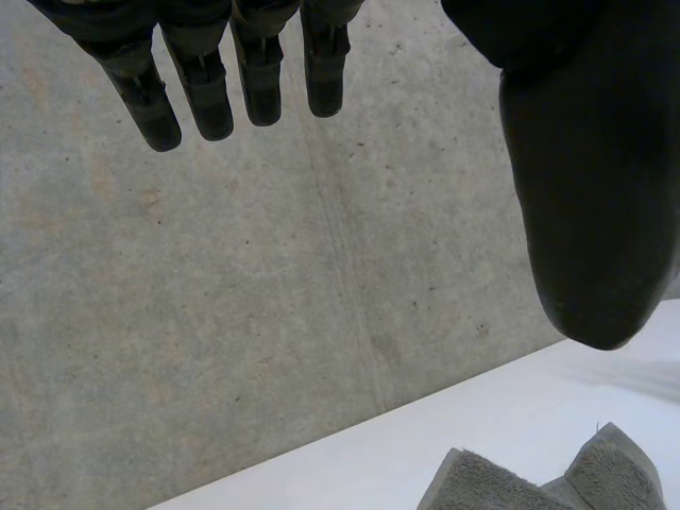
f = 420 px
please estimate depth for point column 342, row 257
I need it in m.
roughly 0.658 metres

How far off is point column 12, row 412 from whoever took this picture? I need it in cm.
roughly 52.7 centimetres

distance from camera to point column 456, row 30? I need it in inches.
roughly 28.6 inches

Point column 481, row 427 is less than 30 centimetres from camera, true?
nope

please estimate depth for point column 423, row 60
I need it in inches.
roughly 27.8 inches

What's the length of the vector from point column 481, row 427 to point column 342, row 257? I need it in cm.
roughly 31.1 centimetres

